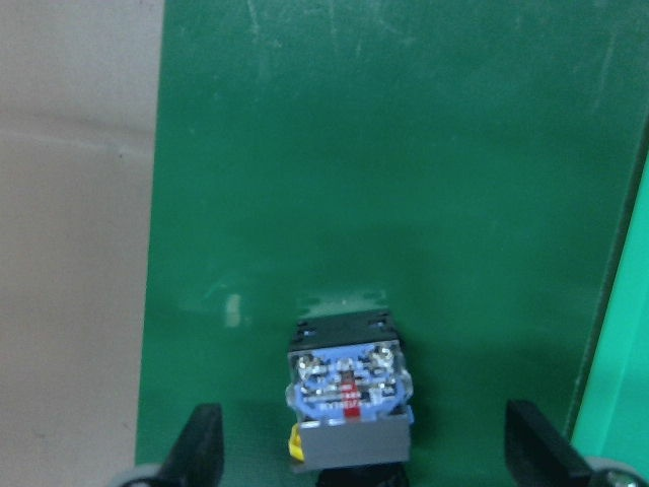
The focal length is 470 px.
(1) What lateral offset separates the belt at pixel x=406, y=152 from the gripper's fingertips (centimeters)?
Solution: 1.3 centimeters right
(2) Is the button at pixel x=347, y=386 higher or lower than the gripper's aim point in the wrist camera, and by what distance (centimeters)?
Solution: 1.7 centimeters up
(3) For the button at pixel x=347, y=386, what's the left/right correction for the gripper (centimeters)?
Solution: 0.6 centimeters left
